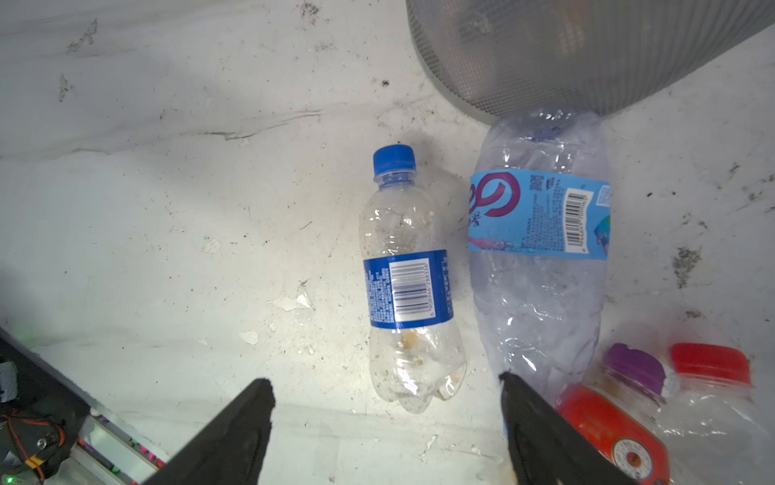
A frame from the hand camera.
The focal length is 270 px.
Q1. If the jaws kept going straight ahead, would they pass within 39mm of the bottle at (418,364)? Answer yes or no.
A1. no

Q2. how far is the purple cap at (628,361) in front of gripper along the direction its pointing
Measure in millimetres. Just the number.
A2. 58

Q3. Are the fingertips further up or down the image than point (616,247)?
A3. down

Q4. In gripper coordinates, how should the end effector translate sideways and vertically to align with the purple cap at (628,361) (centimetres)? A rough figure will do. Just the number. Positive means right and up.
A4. (16, -6)

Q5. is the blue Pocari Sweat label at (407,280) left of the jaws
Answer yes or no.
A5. no

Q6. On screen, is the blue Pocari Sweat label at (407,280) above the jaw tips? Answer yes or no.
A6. yes

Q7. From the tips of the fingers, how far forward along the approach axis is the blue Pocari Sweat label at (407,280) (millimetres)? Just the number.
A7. 74

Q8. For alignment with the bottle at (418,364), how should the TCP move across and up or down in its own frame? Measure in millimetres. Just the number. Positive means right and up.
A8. (23, -51)

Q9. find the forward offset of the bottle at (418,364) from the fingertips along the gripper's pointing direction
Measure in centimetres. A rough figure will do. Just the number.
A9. 5

